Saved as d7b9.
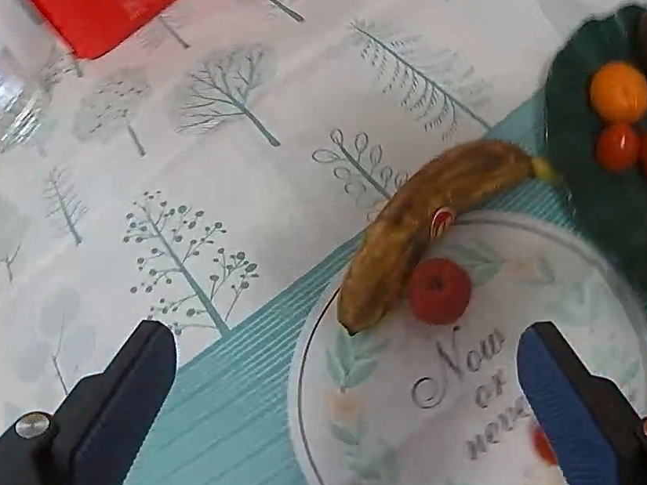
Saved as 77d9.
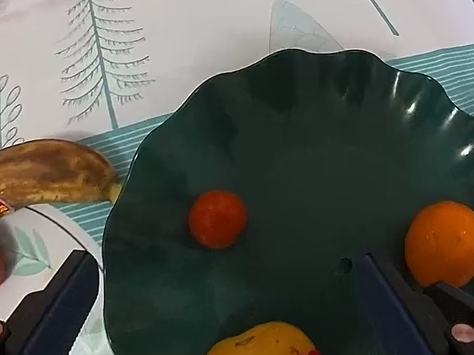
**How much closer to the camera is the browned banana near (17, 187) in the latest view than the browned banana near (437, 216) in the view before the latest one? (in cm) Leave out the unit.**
8.2

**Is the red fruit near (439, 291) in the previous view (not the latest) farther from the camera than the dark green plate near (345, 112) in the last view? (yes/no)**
Yes.

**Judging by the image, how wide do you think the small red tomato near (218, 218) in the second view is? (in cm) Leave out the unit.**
2.8

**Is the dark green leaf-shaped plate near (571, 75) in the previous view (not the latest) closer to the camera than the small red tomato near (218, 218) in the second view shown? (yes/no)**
No.

